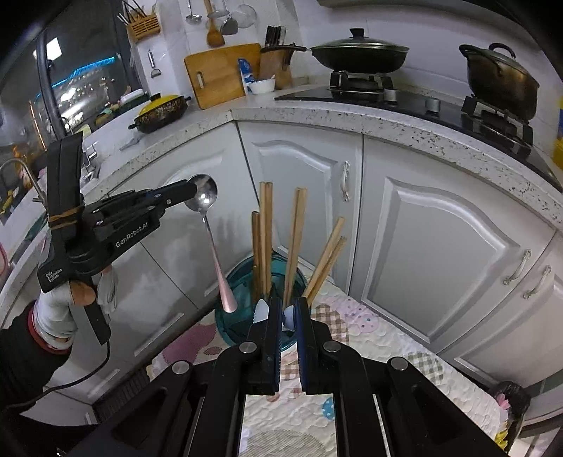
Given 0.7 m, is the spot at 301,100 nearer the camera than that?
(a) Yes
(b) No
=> a
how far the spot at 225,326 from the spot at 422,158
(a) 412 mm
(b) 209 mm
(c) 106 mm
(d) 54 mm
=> a
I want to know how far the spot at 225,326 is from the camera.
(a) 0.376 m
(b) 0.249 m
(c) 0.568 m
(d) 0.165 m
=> b
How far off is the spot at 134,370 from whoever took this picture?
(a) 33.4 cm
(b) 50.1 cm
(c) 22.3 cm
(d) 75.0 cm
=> d
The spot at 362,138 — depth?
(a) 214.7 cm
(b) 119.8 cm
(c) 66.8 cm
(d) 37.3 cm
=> d
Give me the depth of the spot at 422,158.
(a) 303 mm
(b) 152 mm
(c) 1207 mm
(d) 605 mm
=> a
